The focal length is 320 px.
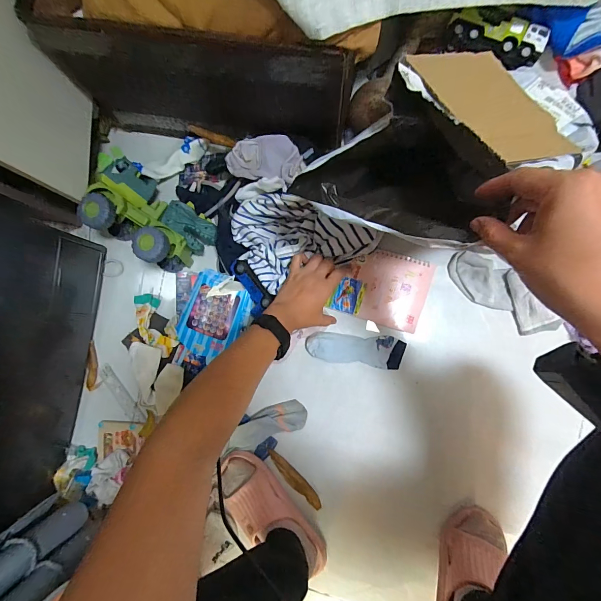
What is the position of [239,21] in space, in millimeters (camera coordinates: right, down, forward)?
(-72, -316, 387)

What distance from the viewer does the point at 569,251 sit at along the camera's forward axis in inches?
8.24

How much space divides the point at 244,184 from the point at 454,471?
641 mm

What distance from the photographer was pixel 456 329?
588mm

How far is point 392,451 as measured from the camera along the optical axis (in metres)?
0.592

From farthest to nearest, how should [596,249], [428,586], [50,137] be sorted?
[428,586]
[50,137]
[596,249]

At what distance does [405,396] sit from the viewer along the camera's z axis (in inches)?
23.06

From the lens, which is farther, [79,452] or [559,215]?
[79,452]

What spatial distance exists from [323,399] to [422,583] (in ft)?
1.233

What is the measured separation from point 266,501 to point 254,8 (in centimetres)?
68.8

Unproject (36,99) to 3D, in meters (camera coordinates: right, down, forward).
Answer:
(-0.394, -0.297, 0.479)

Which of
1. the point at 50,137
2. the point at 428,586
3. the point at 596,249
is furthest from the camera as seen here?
the point at 428,586

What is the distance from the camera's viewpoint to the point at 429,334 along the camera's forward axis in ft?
1.933

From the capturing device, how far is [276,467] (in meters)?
0.586

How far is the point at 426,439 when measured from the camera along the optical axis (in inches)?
22.94

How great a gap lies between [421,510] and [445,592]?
0.116 meters

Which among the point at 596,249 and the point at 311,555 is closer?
the point at 596,249

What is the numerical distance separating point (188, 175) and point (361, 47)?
0.396 m

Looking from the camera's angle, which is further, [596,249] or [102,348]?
[102,348]

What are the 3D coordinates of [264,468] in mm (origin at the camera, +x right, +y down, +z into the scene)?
(-69, 316, 575)

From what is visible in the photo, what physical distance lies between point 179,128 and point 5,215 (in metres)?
0.331

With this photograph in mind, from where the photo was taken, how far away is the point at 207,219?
1.965 ft

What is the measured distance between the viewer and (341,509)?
592mm
